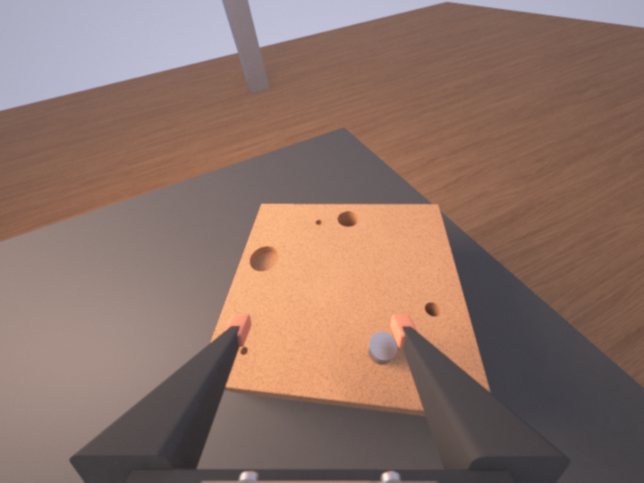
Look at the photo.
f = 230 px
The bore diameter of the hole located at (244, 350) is 0.005 m.
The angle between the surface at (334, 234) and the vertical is 90°.
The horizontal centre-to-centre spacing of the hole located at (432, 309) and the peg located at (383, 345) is 0.049 m.
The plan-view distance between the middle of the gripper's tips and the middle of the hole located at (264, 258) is 0.092 m.
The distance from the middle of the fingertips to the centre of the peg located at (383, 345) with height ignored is 0.036 m.
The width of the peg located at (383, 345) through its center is 0.016 m.
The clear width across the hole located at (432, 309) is 0.011 m.
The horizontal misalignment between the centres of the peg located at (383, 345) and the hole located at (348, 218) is 0.121 m.
